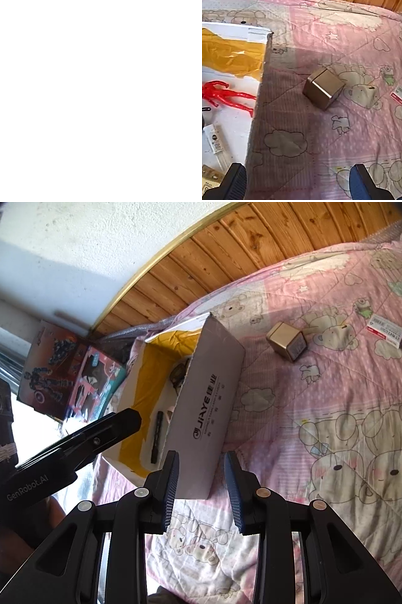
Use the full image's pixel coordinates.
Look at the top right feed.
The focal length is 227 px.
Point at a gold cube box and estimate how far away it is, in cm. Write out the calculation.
Location: (324, 87)
Opposite edges: (310, 101), (335, 73)
Apparent size = sqrt((335 - 310)^2 + (101 - 73)^2) = 38 px
Physical size: about 6.5 cm
Distance from the camera = focal length * physical size / apparent size = 227 * 6.5 / 38 = 38.8 cm
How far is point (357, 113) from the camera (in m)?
0.41
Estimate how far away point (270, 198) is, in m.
0.30
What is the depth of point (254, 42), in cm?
32.3
